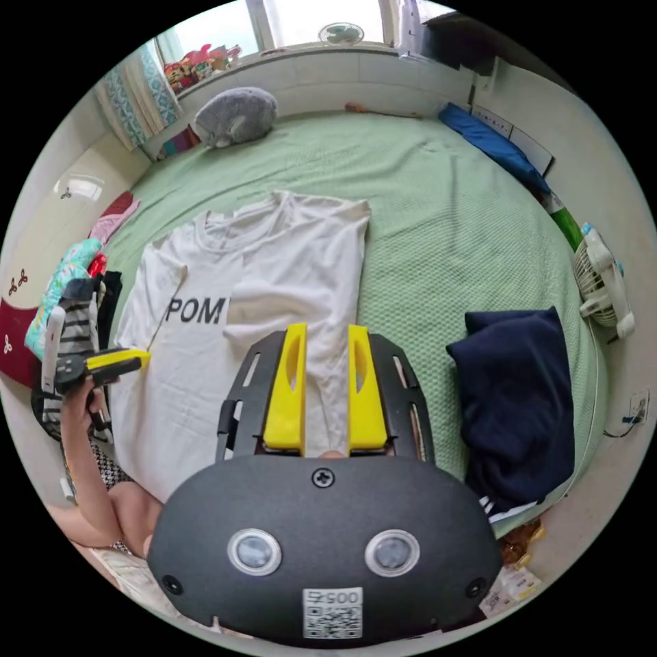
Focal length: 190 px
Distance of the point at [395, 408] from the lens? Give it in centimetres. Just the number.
7.0
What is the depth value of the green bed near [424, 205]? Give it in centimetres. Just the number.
26.2
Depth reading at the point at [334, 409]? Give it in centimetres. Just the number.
18.0
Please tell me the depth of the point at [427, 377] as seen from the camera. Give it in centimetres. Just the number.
18.4
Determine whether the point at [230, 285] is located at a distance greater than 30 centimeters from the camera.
No
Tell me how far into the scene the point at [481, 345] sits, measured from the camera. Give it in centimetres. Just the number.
15.0
